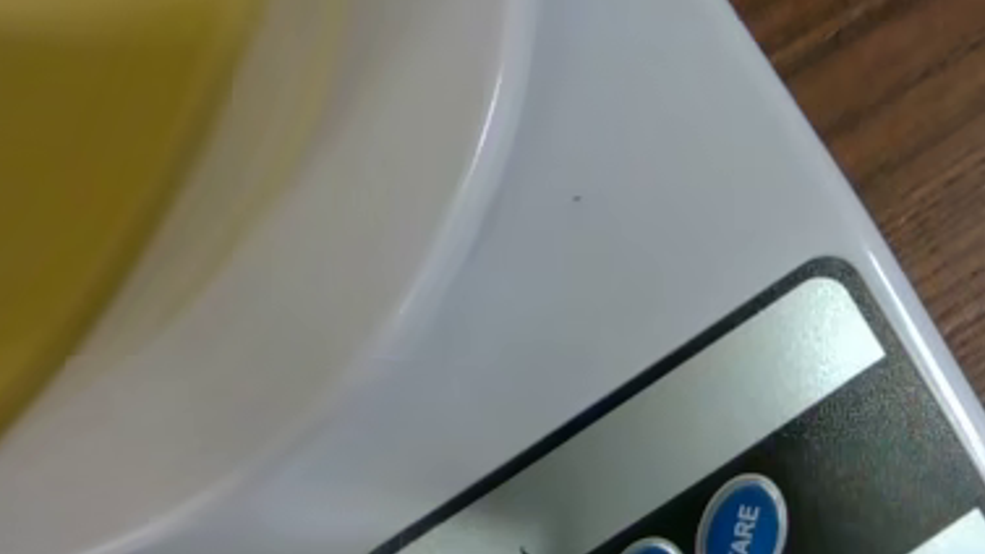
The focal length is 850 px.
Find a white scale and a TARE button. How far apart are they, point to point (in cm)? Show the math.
White scale: at (675, 348), depth ~ 10.3 cm
TARE button: at (738, 542), depth ~ 10.7 cm
Offset in the image plane ~ 2.6 cm
Depth offset = 10.7 - 10.3 = 0.4 cm
Distance = sqrt(offset in the image plane**2 + depth offset**2) = sqrt(2.6**2 + 0.4**2) = 2.6 cm
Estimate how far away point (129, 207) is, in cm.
8.5
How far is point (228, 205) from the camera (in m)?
0.087
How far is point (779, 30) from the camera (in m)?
0.123
